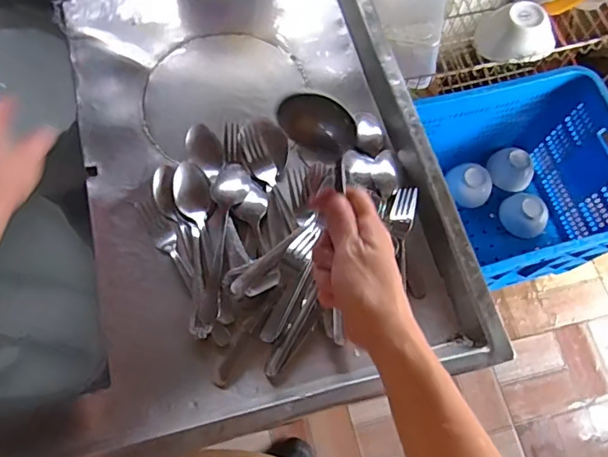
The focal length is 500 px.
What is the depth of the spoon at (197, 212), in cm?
53.1
